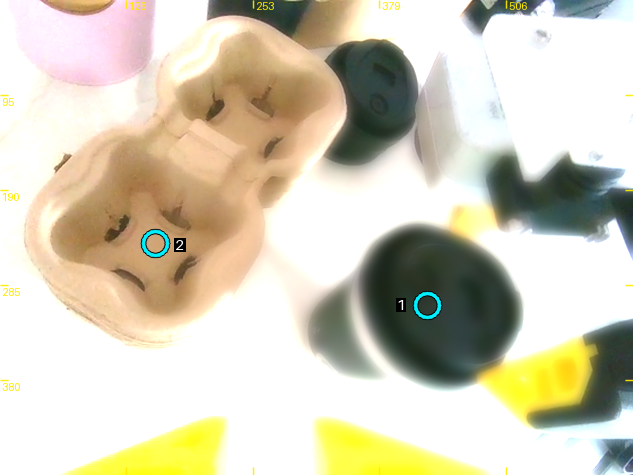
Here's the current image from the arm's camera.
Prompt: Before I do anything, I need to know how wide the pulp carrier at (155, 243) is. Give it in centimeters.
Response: To grasp the pulp carrier at (155, 243), the gripper must open about 9.9cm.

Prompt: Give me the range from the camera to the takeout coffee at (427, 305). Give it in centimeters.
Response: The estimated depth of the takeout coffee at (427, 305) from the camera is 21.1cm.

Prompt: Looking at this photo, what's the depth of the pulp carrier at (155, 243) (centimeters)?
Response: The pulp carrier at (155, 243) lies at roughly 26.8cm from the camera.

